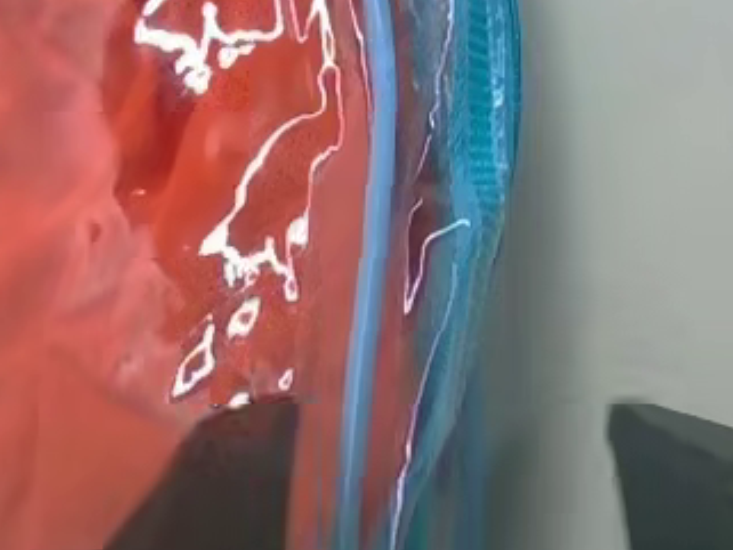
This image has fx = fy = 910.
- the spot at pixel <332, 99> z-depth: 5in
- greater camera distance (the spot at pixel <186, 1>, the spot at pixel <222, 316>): the spot at pixel <186, 1>
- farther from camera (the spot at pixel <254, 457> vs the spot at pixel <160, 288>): the spot at pixel <160, 288>
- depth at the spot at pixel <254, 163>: 5in
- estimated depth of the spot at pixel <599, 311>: 5in
